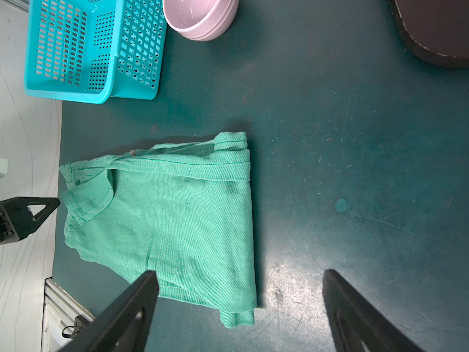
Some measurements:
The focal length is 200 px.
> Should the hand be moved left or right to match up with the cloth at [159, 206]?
left
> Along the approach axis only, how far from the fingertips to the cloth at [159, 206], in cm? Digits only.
22
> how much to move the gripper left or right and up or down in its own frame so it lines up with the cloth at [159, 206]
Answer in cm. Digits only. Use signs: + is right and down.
(-13, 12)
